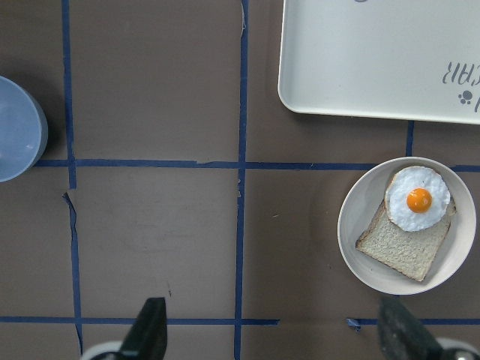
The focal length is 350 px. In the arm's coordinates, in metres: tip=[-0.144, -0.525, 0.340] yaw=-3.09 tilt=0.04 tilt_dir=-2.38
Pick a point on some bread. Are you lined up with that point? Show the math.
Bread: pixel (409, 251)
Spot straight below the gripper: (244, 201)
Error right in the image ≈ 0.233 m
Error up in the image ≈ -0.077 m
Image right, in the arm's axes = (cos(yaw), sin(yaw)) = (cos(-3.09), sin(-3.09)) = (-0.999, -0.052)
Image up, in the arm's axes = (-sin(yaw), cos(yaw)) = (0.052, -0.999)
Move = error right × image right + error up × image up = 0.233 × (-0.999, -0.052) + (-0.077) × (0.052, -0.999) = (-0.237, 0.065) m
New position = tip + move = (-0.144, -0.525) + (-0.237, 0.065) = (-0.381, -0.460) m
Distance to move = √((-0.237)² + 0.065²) = 0.246 m
Lined up (within 0.02 m)? 0.246 ≥ 0.02, so no
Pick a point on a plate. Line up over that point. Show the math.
Plate: pixel (364, 198)
Spot straight below the gripper: (244, 201)
Error right in the image ≈ 0.171 m
Error up in the image ≈ 0.000 m
Image right, in the arm's axes = (cos(yaw), sin(yaw)) = (cos(-3.09), sin(-3.09)) = (-0.999, -0.052)
Image up, in the arm's axes = (-sin(yaw), cos(yaw)) = (0.052, -0.999)
Move = error right × image right + error up × image up = 0.171 × (-0.999, -0.052) + 0.000 × (0.052, -0.999) = (-0.171, -0.009) m
New position = tip + move = (-0.144, -0.525) + (-0.171, -0.009) = (-0.315, -0.534) m
Distance to move = √((-0.171)² + (-0.009)²) = 0.171 m
Lined up before the move (within 0.02 m)? 0.171 ≥ 0.02, so no
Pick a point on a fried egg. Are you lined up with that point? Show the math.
Fried egg: pixel (417, 194)
Spot straight below the gripper: (244, 201)
Error right in the image ≈ 0.236 m
Error up in the image ≈ 0.007 m
Image right, in the arm's axes = (cos(yaw), sin(yaw)) = (cos(-3.09), sin(-3.09)) = (-0.999, -0.052)
Image up, in the arm's axes = (-sin(yaw), cos(yaw)) = (0.052, -0.999)
Move = error right × image right + error up × image up = 0.236 × (-0.999, -0.052) + 0.007 × (0.052, -0.999) = (-0.235, -0.019) m
New position = tip + move = (-0.144, -0.525) + (-0.235, -0.019) = (-0.379, -0.544) m
Distance to move = √((-0.235)² + (-0.019)²) = 0.236 m
Lined up (within 0.02 m)? 0.236 ≥ 0.02, so no
